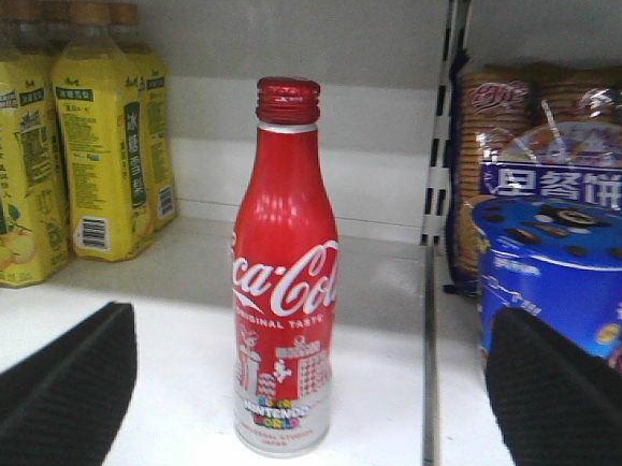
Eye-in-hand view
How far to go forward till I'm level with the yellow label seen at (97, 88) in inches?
12.6
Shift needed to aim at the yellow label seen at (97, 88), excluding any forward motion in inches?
left by 6.6; up by 0.4
